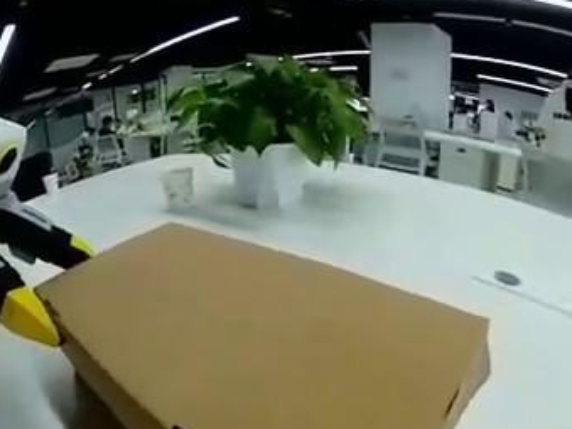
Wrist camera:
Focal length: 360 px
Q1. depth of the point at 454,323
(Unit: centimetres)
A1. 15.7 cm

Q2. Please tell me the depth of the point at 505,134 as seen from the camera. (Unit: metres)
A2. 5.204 m

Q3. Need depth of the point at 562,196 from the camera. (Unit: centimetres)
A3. 157.7 cm

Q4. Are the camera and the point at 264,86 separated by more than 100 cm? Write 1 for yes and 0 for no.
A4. 0

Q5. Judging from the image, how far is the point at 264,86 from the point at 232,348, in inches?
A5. 20.7 in

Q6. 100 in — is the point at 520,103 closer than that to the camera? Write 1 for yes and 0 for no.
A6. 0

